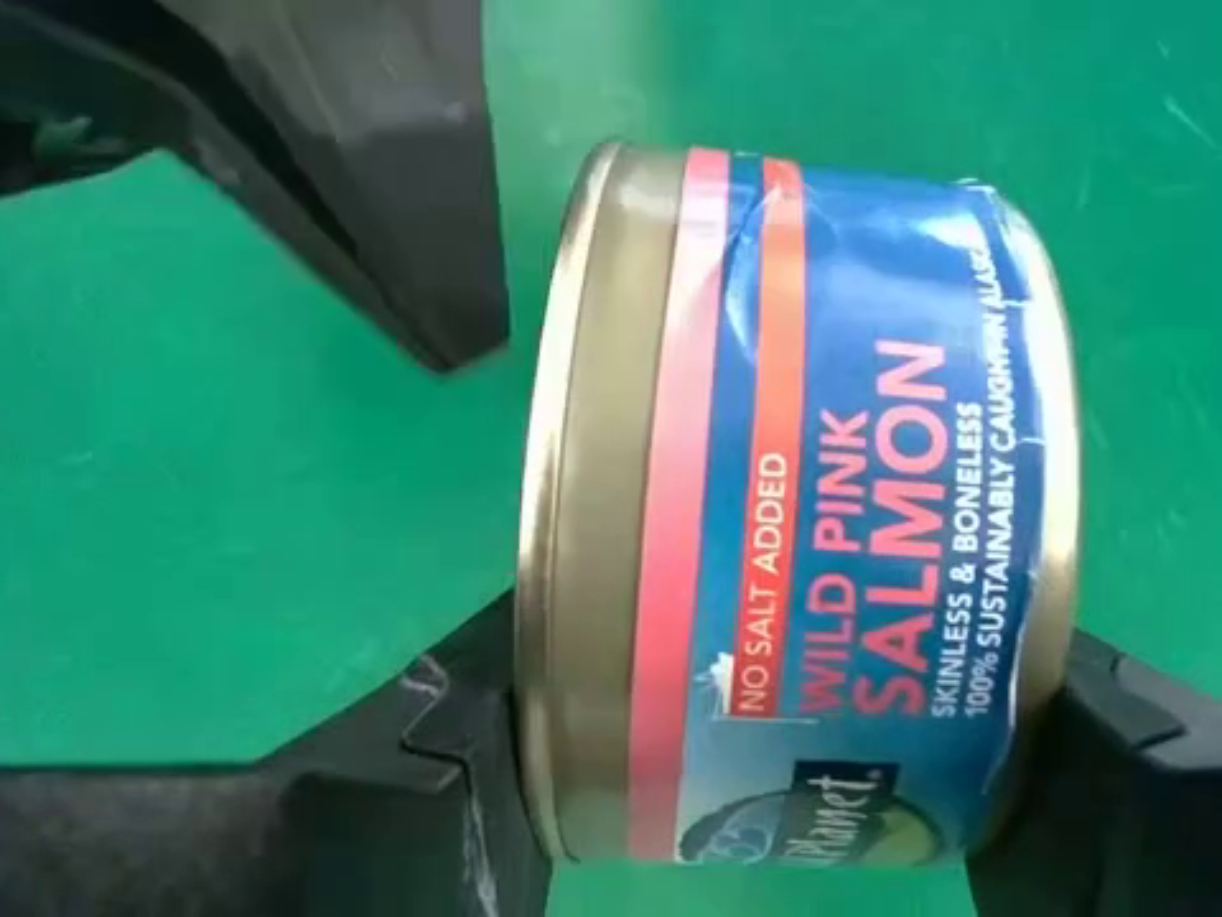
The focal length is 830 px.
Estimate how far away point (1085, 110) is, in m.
0.21
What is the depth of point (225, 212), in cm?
24.2
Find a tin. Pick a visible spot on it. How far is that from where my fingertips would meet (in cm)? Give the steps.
Where the fingertips would meet: pixel (757, 596), depth ~ 10.9 cm
Tin: pixel (798, 538), depth ~ 6.9 cm
Ahead = object depth - fingertip depth = 6.9 - 10.9 = -4.0 cm
Right of the fingertips ~ 0.0 cm
Down from the fingertips ~ -1.2 cm
Distance = sqrt(ahead**2 + right**2 + down**2) = sqrt((-4.0)**2 + 0.0**2 + (-1.2)**2) = 4.2 cm
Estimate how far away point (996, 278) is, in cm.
7.8
